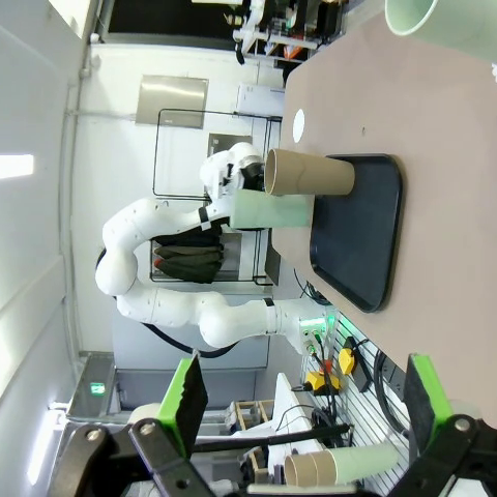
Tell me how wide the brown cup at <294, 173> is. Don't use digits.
seven centimetres

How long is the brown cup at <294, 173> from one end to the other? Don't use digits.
seventeen centimetres

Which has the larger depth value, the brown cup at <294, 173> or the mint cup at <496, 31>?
the brown cup

